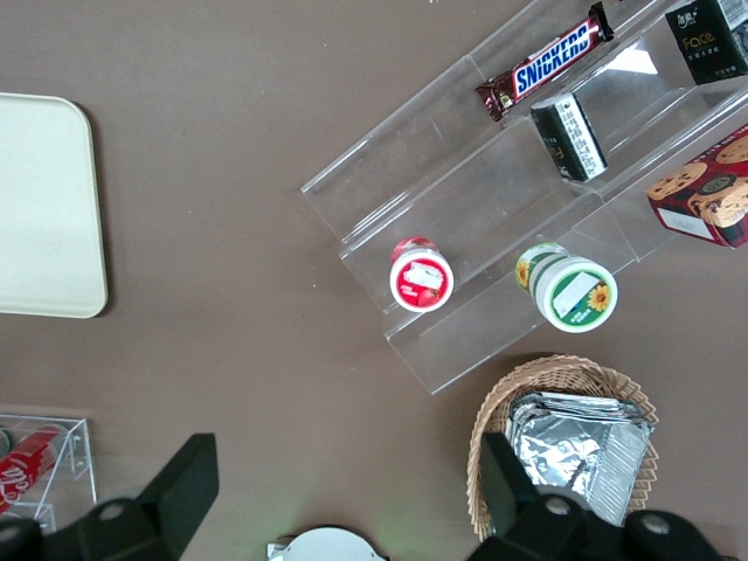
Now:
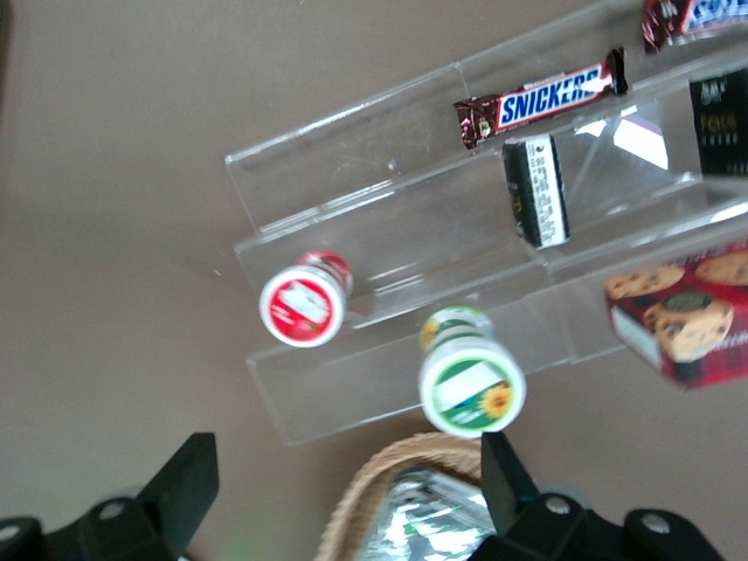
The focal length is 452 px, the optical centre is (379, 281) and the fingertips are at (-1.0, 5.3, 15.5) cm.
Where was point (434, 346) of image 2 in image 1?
[537, 275]
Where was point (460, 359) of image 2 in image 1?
[565, 275]
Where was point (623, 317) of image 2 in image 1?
[669, 212]
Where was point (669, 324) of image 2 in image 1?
[710, 203]
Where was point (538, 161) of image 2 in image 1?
[568, 115]
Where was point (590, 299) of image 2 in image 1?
[636, 209]
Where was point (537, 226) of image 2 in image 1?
[580, 164]
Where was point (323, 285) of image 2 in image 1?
[434, 259]
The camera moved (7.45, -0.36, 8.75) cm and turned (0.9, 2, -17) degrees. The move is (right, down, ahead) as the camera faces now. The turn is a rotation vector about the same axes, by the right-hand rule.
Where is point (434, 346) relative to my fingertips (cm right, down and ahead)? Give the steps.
Match in image 1: (537, 275)
Lens distortion: small
With the camera's turn undone = (537, 275) rotated by (-0.9, -2, 17) degrees = (514, 326)
Disparity in x = 514 - 434 = 80 px
Pixels from centre = 514 - 379 = 135 px
Depth = (focal length * move right - pixels from centre * move ahead) / disparity = (452 * 7.45 - 135 * 8.75) / 80 = (3367.4 - 1181.25) / 80 = 2186.15 / 80 = 27.3 cm
Right of the camera = (x - centre x) * depth / focal length = (434 - 379) * 27.3 / 452 = 3.3 cm
Down from the camera = (y - centre y) * depth / focal length = (346 - 281) * 27.3 / 452 = 3.9 cm
Offset = (right, down, depth) - fingertips = (3.3, 3.9, 27.3) - (-1.0, 5.3, 15.5) = (4.3, -1.4, 11.8) cm
Between the fingers? no
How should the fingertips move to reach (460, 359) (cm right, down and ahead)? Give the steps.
Match in image 1: (565, 275)
Lens distortion: small
With the camera's turn undone = (565, 275) rotated by (-0.9, -2, 17) degrees = (540, 334)
Disparity in x = 540 - 460 = 80 px
Pixels from centre = 540 - 379 = 161 px
Depth = (focal length * move right - pixels from centre * move ahead) / disparity = (452 * 7.45 - 161 * 8.75) / 80 = (3367.4 - 1408.75) / 80 = 1958.65 / 80 = 24.5 cm
Right of the camera = (x - centre x) * depth / focal length = (460 - 379) * 24.5 / 452 = 4.4 cm
Down from the camera = (y - centre y) * depth / focal length = (359 - 281) * 24.5 / 452 = 4.2 cm
Offset = (right, down, depth) - fingertips = (4.4, 4.2, 24.5) - (-1.0, 5.3, 15.5) = (5.4, -1.1, 9.0) cm
Between the fingers? no
